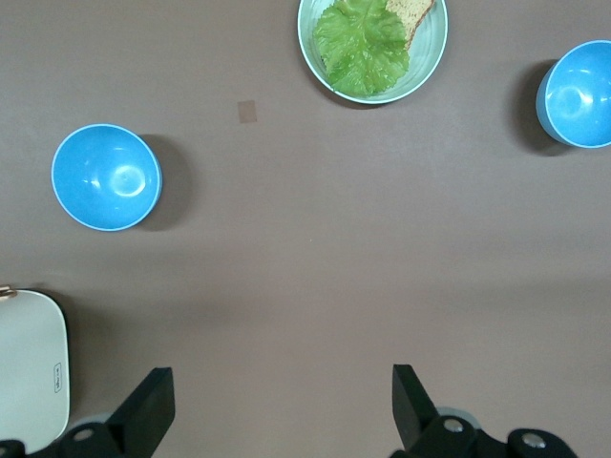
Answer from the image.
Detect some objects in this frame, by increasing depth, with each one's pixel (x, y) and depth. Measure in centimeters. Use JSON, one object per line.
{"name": "green lettuce leaf", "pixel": [361, 44], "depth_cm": 47.7}
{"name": "light green plate", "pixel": [426, 52], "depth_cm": 49.7}
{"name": "blue bowl", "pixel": [105, 176], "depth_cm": 50.5}
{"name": "blue bowl", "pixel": [574, 97], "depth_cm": 51.4}

